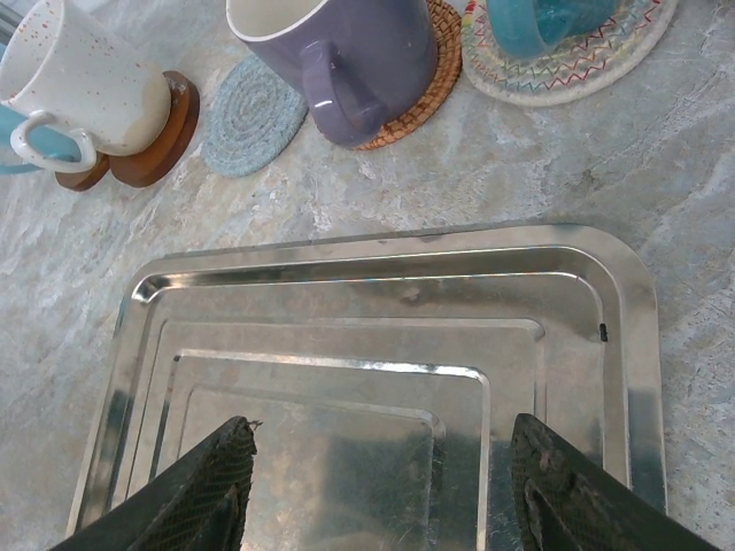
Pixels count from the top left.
<question>How far ahead of your fingertips is the round woven coaster at (448, 22), counting only the way the gripper faces?
A. 0.12m
B. 0.06m
C. 0.23m</question>
<answer>C</answer>
<question>Robot, how far are your fingertips from the purple cup?
A. 0.59m
B. 0.33m
C. 0.18m
D. 1.07m</question>
<answer>C</answer>
<question>left or right to line up w/ the round woven coaster at (448, 22)?
A. right
B. left</question>
<answer>A</answer>
<question>Am I supposed to move up or down in my camera frame to point at the round woven coaster at (448, 22)?
A. down
B. up</question>
<answer>B</answer>
